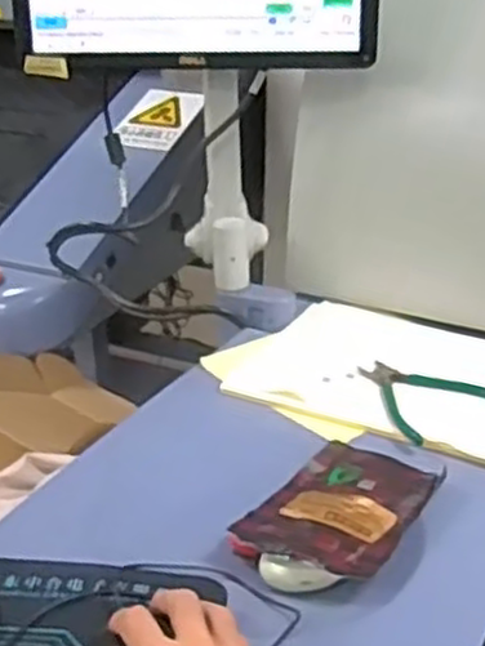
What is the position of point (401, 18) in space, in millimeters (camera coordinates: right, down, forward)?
(164, -314, 919)

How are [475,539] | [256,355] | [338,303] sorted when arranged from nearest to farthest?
[475,539] → [256,355] → [338,303]

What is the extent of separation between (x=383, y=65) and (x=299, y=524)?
50.4 cm

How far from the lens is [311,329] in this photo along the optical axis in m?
0.981

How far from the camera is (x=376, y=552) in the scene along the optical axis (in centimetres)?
65.1

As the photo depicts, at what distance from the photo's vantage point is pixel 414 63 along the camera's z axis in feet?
3.026

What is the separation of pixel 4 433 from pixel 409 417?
806mm

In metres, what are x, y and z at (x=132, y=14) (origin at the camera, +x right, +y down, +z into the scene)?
(-0.113, -0.315, 0.905)

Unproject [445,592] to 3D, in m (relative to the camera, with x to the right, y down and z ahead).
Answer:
(0.141, 0.187, 0.627)

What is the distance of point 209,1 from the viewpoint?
2.920 feet

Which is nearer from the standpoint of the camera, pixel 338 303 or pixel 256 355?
pixel 256 355

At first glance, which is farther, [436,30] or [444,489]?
[436,30]

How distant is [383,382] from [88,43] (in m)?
0.460

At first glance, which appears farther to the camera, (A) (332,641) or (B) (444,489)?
(B) (444,489)

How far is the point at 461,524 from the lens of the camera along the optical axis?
0.693 meters

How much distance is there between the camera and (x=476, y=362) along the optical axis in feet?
2.995

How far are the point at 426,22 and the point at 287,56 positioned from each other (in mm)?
148

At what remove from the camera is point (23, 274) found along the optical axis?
1.576 meters

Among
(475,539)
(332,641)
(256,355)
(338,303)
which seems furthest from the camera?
(338,303)

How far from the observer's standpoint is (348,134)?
3.188ft

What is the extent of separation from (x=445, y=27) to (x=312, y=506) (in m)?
0.512

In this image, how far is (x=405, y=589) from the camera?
2.079ft

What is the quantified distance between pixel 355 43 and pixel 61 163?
0.951 meters
